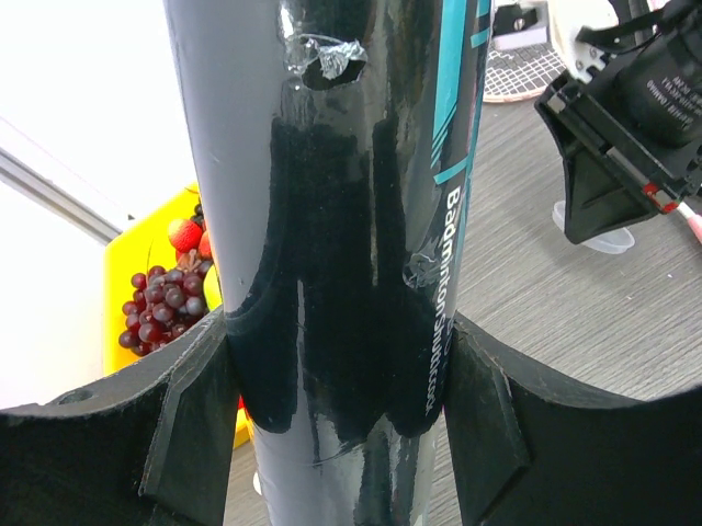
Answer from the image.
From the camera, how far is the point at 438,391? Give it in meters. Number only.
0.117

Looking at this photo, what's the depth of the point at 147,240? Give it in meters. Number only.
0.621

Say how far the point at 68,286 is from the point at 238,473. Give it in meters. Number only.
0.383

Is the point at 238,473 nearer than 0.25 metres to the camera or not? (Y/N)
N

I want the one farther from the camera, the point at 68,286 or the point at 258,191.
point at 68,286

